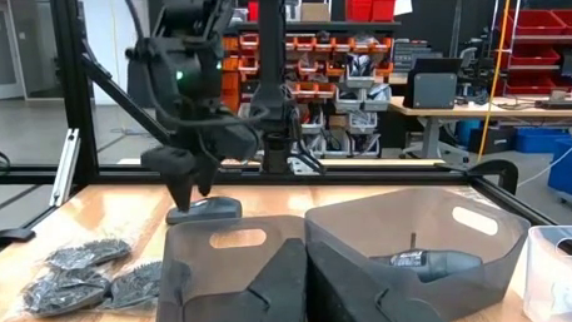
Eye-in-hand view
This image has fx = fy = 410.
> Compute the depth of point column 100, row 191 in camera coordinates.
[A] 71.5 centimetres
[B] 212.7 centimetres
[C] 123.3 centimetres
[A]
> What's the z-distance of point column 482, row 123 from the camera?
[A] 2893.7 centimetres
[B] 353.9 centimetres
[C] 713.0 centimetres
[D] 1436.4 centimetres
[B]
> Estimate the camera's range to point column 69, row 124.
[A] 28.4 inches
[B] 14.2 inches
[A]
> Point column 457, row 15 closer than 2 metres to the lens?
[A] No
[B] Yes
[A]
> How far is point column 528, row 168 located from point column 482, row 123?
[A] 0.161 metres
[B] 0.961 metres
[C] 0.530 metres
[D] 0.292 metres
[C]
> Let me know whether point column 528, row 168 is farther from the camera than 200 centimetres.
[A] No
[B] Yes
[B]
